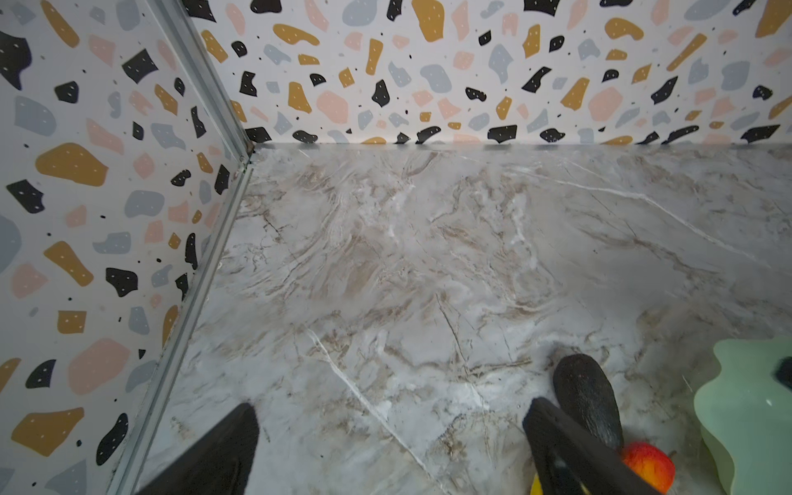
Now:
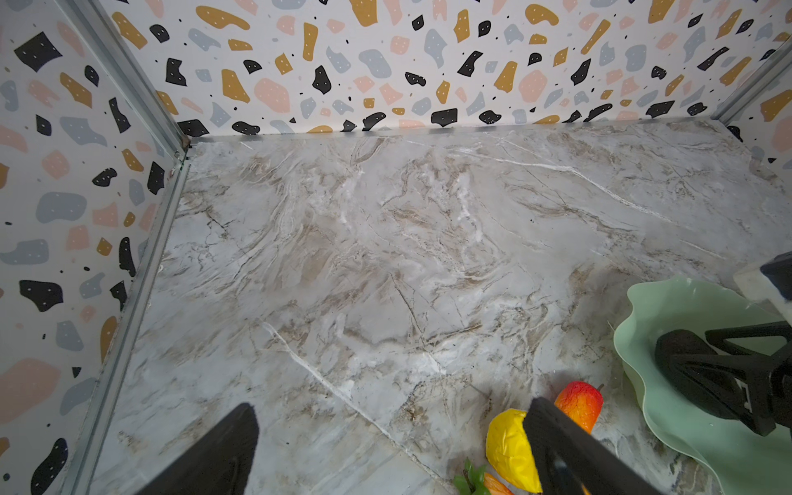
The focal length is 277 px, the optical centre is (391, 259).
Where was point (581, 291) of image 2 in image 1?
[650, 337]
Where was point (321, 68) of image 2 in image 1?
[381, 82]
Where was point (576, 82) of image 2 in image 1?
[656, 101]
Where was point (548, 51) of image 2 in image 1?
[627, 67]
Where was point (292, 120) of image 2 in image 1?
[348, 131]
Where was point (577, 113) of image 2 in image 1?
[654, 134]
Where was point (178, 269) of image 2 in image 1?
[235, 268]
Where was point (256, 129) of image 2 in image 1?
[314, 138]
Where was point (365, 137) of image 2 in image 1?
[418, 150]
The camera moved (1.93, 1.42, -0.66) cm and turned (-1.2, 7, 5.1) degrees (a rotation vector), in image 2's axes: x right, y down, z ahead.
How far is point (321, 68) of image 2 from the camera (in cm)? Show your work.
Same point in image 1: (381, 82)
Lens distortion: small, but non-square pixels can throw off triangulation
Depth by eye ~ 47.5 cm
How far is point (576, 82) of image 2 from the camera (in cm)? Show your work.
Same point in image 1: (656, 101)
Lens distortion: small, but non-square pixels can throw off triangulation
Depth by eye ~ 55.2 cm
